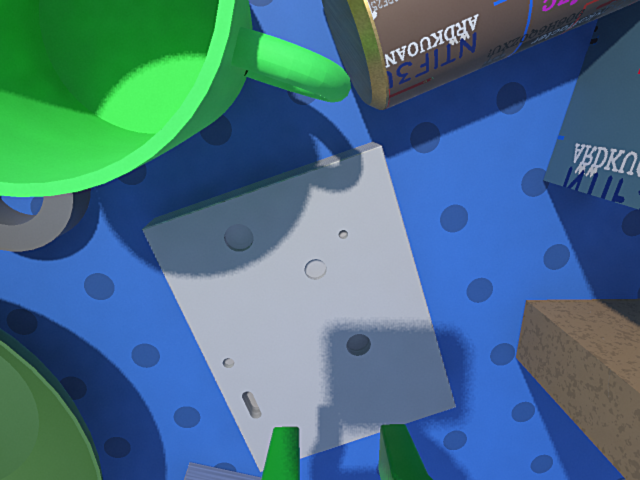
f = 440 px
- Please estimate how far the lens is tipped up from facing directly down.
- 18°
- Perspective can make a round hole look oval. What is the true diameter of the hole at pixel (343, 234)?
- 0.4 centimeters
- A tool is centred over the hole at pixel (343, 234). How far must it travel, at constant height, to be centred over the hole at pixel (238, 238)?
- 4.9 centimeters
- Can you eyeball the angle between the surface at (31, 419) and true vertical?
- 90°
